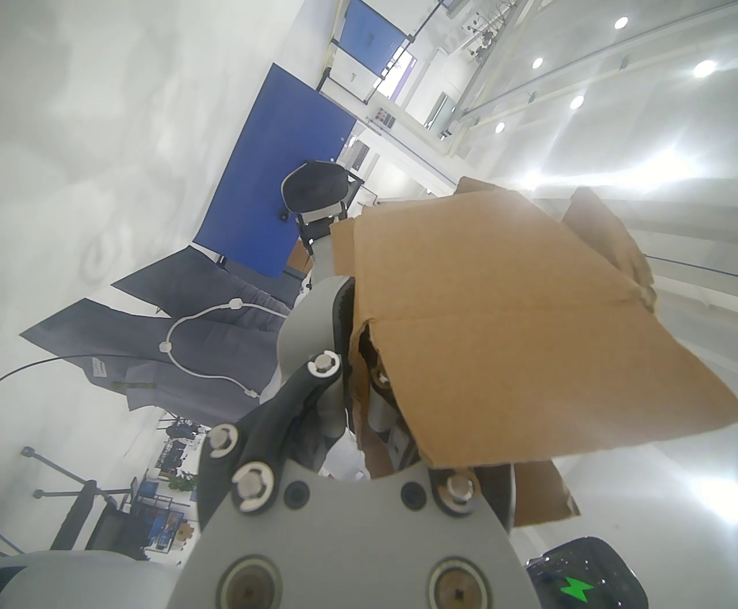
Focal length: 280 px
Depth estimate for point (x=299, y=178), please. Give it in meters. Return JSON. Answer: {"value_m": 0.229}
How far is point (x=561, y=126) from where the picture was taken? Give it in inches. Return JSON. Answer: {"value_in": 175.7}
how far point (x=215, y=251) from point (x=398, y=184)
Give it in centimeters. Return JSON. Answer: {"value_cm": 691.4}
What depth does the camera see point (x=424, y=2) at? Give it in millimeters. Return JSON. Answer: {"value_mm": 3054}
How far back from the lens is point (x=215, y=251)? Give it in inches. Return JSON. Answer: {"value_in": 23.7}
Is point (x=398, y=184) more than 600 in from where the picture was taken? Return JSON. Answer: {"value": false}
